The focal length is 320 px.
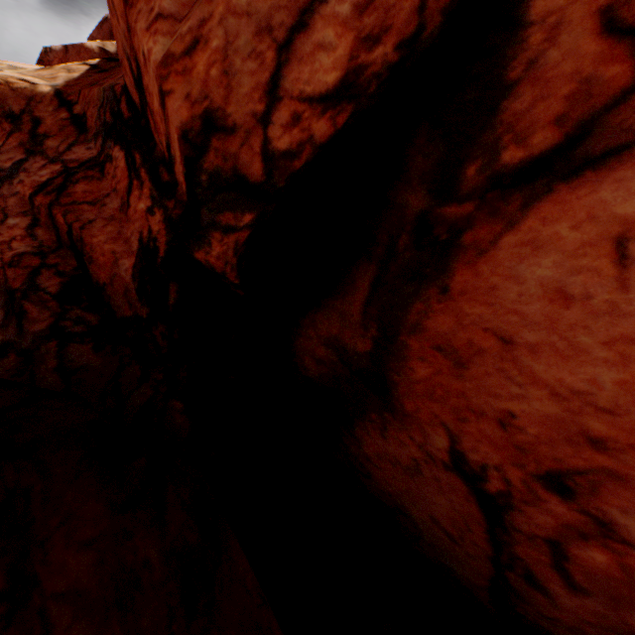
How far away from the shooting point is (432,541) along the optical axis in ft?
16.7

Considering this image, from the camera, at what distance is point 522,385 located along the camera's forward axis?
3.59 m

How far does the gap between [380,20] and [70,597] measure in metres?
6.00

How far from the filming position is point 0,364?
5.66 m

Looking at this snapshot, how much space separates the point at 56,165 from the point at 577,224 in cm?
857

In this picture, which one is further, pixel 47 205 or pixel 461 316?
pixel 47 205

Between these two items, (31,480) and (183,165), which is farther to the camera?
(183,165)

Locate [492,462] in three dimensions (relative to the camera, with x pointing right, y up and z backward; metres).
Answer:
(2.19, -1.81, -3.96)

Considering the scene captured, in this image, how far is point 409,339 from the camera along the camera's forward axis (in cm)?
449

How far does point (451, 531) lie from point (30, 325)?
7823mm

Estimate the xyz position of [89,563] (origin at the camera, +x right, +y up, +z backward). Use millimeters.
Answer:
(-2215, -2388, -3088)

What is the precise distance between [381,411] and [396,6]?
16.3 ft

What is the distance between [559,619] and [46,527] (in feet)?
19.3

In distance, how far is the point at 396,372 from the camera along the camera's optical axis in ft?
15.6

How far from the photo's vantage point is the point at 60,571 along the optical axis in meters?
2.97

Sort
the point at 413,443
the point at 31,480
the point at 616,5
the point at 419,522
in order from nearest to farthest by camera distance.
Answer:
the point at 616,5 < the point at 31,480 < the point at 413,443 < the point at 419,522

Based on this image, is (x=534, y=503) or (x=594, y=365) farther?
(x=534, y=503)

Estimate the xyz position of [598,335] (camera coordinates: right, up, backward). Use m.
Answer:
(2.71, -0.18, -3.06)

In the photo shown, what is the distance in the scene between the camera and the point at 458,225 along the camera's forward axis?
378 cm

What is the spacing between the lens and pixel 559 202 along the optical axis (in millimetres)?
3105

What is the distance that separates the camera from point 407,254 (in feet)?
14.1

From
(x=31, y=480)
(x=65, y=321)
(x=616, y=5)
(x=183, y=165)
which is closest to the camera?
(x=616, y=5)

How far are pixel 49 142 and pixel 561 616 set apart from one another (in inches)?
441
